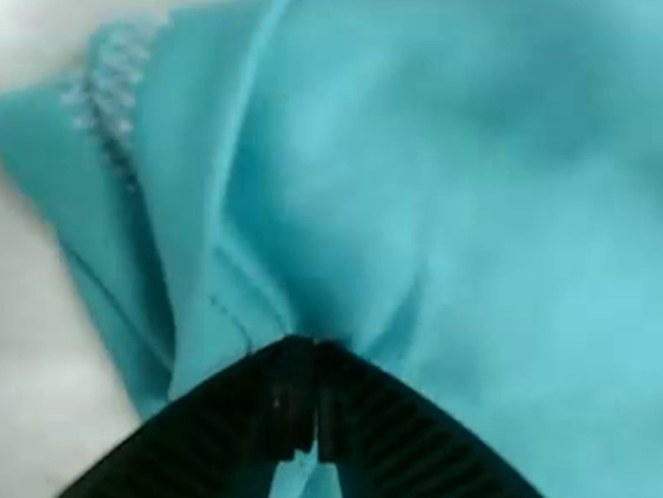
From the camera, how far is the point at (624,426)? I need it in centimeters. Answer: About 14.0cm from the camera.
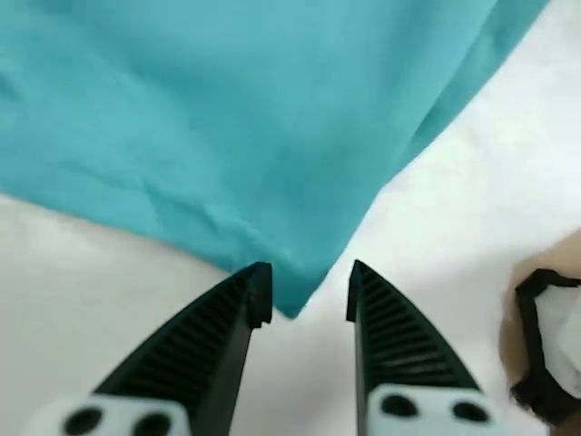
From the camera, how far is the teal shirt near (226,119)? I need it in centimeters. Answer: About 14.6cm from the camera.
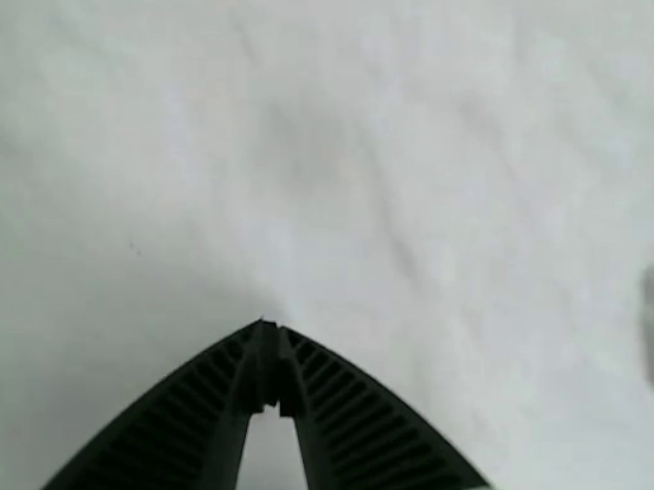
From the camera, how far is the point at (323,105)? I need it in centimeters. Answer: About 12.1cm from the camera.
